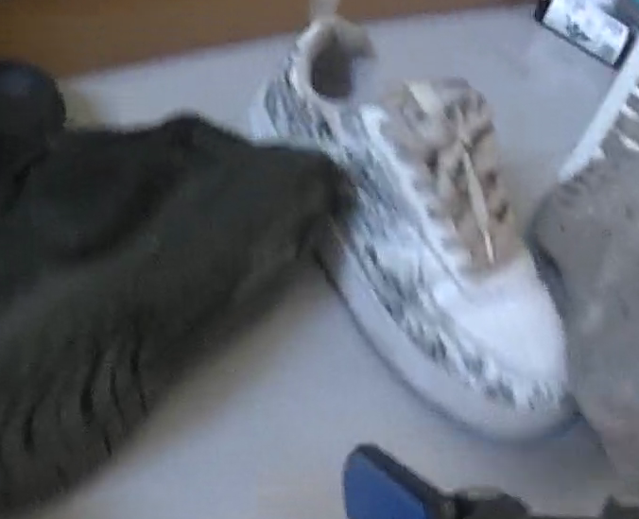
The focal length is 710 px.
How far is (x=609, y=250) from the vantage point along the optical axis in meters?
0.41

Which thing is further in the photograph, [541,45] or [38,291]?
[541,45]

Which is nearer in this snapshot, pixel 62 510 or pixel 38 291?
pixel 38 291

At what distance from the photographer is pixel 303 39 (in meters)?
0.42

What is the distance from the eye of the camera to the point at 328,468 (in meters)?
0.36

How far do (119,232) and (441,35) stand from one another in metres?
0.54

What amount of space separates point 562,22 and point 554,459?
620mm

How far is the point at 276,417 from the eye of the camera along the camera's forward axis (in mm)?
367

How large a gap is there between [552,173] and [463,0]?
275 mm

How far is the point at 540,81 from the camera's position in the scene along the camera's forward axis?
0.73 m

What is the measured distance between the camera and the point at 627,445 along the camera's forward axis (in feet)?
1.03

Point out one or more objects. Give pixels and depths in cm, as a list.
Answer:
- pale grey glossy floor (260, 408): 36.7 cm
- grey sole (627, 305): 36.2 cm

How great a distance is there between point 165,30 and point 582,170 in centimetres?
35.1

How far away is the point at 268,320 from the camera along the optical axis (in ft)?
1.34

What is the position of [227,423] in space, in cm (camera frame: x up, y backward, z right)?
(-8.5, -35.5, -4.7)

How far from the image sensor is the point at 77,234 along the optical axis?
0.28m

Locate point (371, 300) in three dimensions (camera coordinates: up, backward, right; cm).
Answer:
(-2.3, -40.8, 3.0)

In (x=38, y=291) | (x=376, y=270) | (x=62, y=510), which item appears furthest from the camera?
(x=376, y=270)
